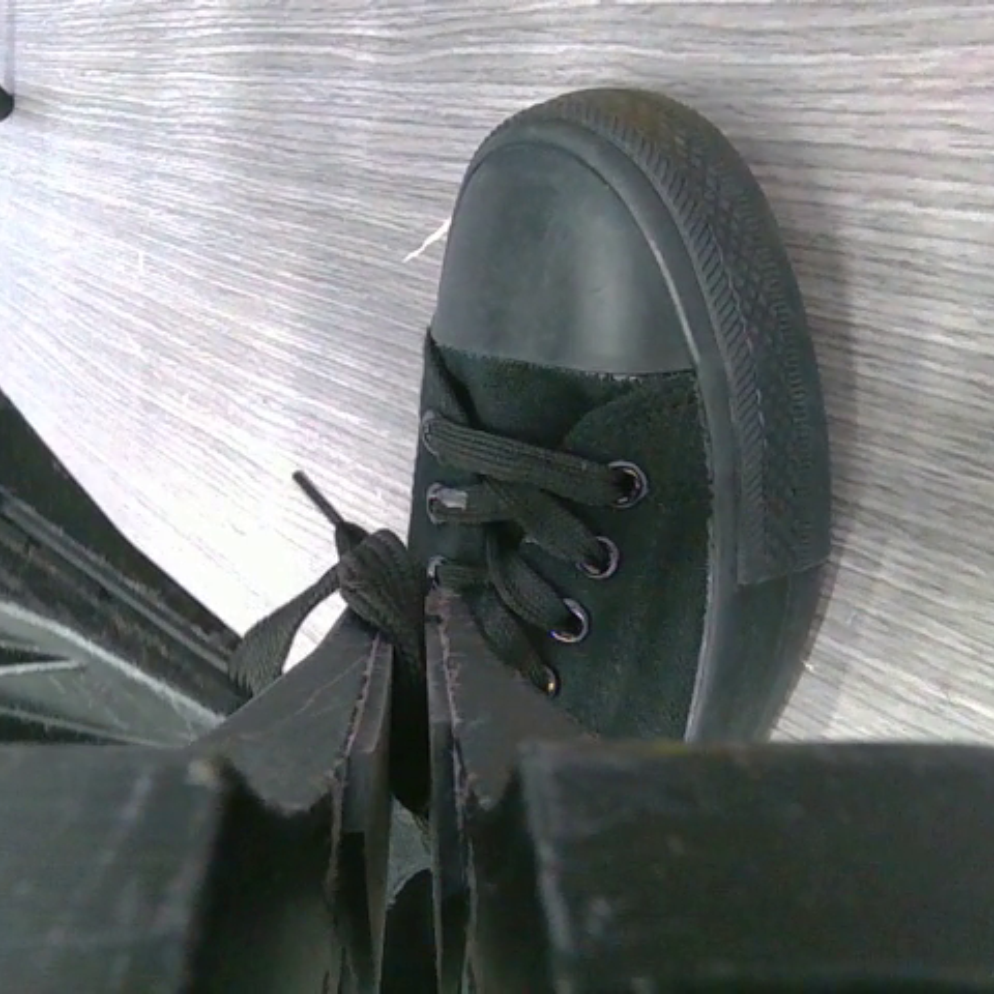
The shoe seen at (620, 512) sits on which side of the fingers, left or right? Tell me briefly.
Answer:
To center on the shoe seen at (620, 512), the arm must translate right.
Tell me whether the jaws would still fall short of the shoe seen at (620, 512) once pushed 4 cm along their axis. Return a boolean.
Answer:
false
